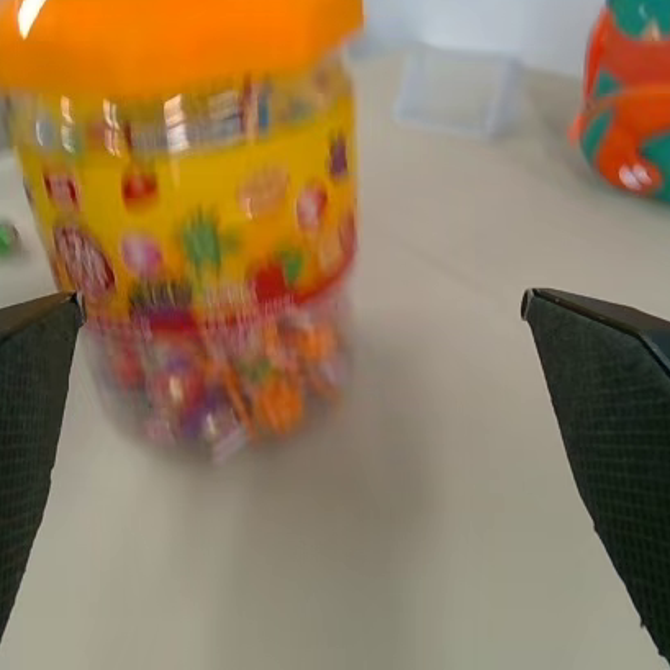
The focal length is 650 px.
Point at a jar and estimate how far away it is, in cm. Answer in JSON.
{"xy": [162, 54], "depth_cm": 19.3}
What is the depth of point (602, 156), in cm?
47.0
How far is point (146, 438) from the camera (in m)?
0.294
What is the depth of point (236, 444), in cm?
29.1
